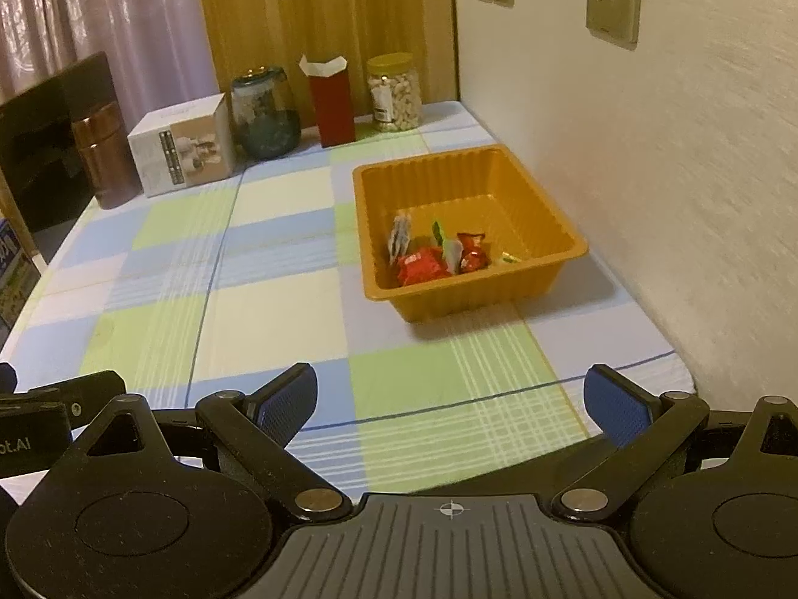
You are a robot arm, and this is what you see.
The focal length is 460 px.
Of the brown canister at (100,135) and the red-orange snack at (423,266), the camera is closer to the red-orange snack.
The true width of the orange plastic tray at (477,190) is 216 mm.
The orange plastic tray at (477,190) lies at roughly 635 mm from the camera.
